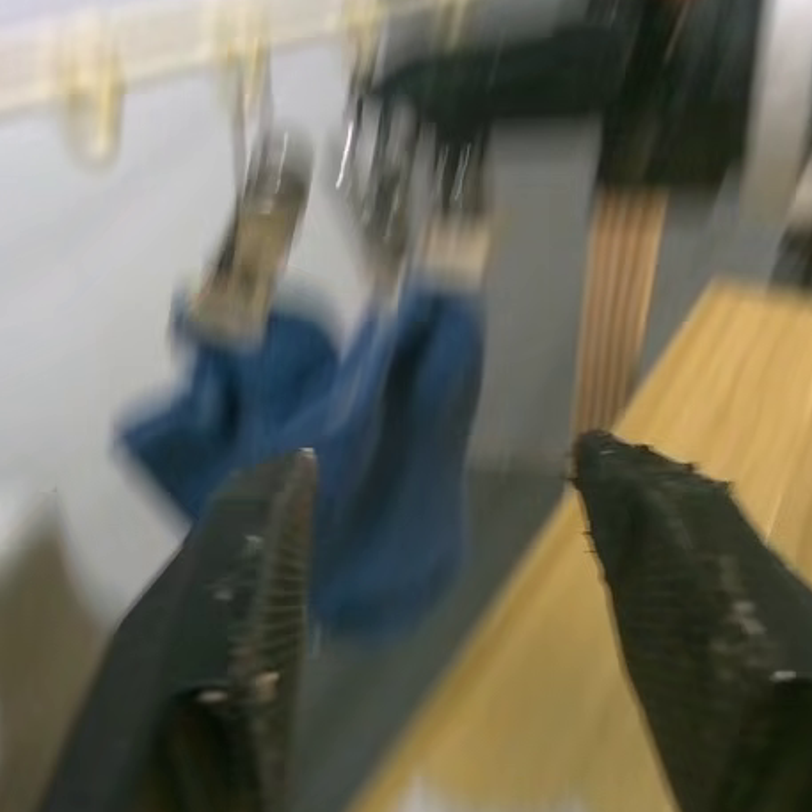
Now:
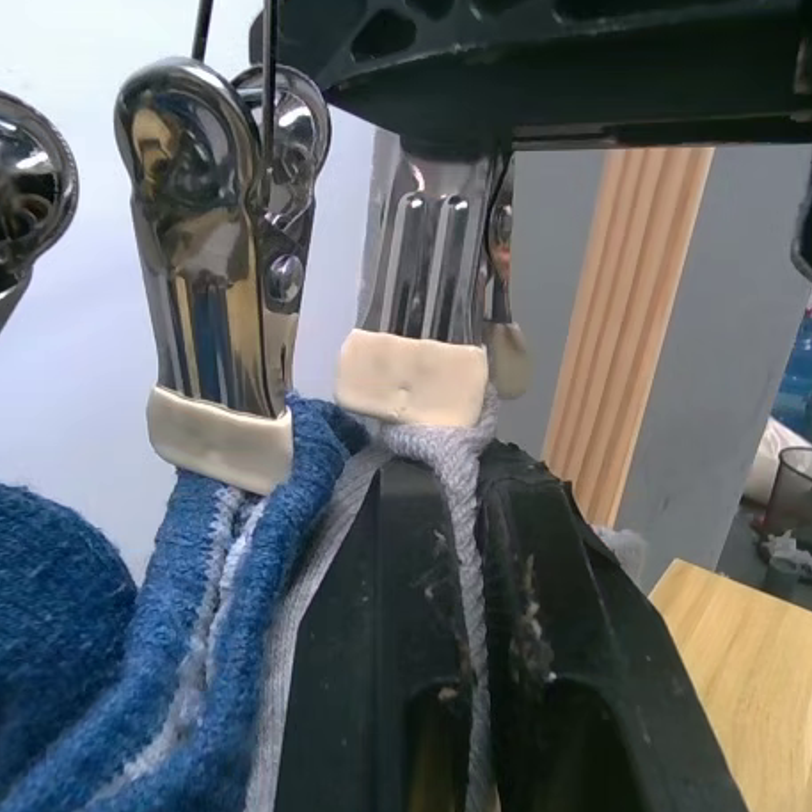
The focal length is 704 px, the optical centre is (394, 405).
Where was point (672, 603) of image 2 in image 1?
[708, 320]
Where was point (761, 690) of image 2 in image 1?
[780, 368]
